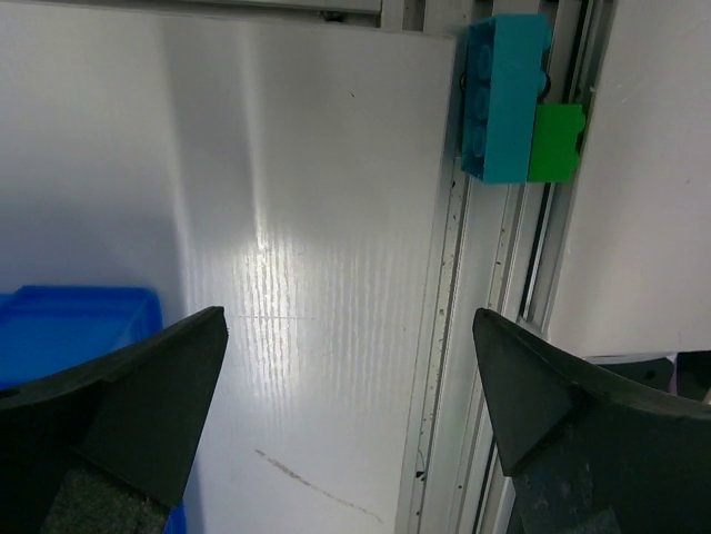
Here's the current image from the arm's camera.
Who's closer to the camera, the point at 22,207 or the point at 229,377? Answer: the point at 22,207
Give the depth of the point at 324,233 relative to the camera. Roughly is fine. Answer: ~8 inches
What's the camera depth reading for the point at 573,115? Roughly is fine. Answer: ~7 inches
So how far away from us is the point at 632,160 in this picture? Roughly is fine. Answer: ~8 inches
